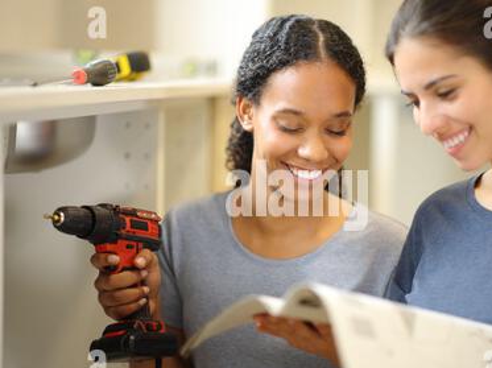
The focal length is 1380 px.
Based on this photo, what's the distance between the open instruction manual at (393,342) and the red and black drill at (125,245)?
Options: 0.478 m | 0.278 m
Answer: 0.478 m
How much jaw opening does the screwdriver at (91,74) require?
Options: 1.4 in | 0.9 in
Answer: 1.4 in
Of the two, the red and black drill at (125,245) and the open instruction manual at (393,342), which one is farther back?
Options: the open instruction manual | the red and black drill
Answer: the red and black drill
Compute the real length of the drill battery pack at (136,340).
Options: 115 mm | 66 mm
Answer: 115 mm
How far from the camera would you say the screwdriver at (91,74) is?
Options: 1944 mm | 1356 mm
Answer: 1944 mm
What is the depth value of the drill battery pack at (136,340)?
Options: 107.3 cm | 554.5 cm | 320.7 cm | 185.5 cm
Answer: 185.5 cm
